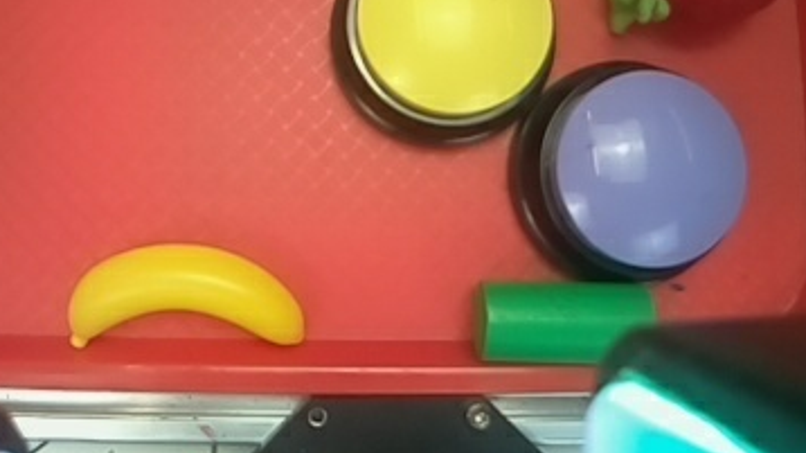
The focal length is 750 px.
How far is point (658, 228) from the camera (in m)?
0.257
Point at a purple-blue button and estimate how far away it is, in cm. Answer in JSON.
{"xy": [642, 161], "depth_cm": 26.0}
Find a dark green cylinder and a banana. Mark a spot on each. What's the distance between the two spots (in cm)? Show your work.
Dark green cylinder: pixel (559, 323), depth ≈ 26.0 cm
Banana: pixel (192, 296), depth ≈ 26.5 cm
Gap across the image ≈ 13.0 cm
Depth gap = 26.5 − 26.0 = 0.5 cm
Distance = √(gap across the image² + depth gap²) = √(13.0² + 0.5²) = 13.0 cm
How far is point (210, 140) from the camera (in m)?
0.293
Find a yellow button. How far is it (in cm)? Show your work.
Pixel: (449, 23)
Edge pixels: (354, 20), (552, 20)
Size in pixels = 552 − 354 = 198 px
Physical size ≈ 7.0 cm
Depth = focal length × physical size ÷ size in pixels = 750 × 7.0 ÷ 198 = 26.5 cm
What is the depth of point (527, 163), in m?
0.278
